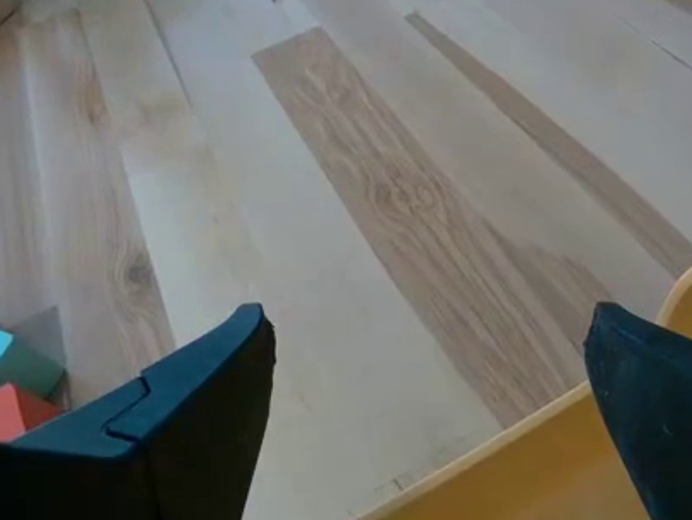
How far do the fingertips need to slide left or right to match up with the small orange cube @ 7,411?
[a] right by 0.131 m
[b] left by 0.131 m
b
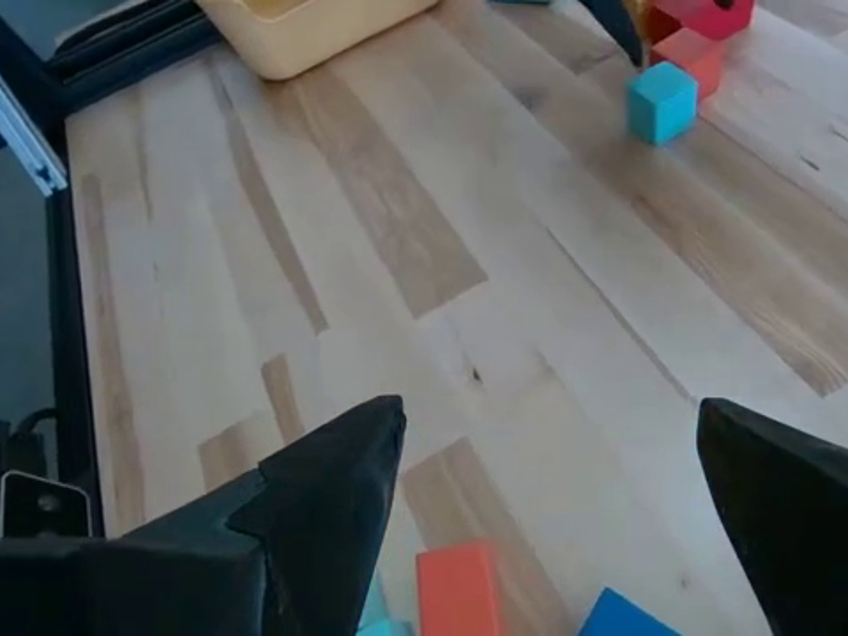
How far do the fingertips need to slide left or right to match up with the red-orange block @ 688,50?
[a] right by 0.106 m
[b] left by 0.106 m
a
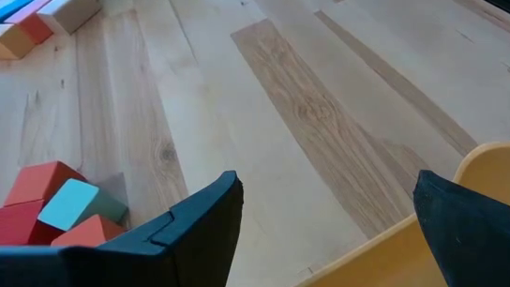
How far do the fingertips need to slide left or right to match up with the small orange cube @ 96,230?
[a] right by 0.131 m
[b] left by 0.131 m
b
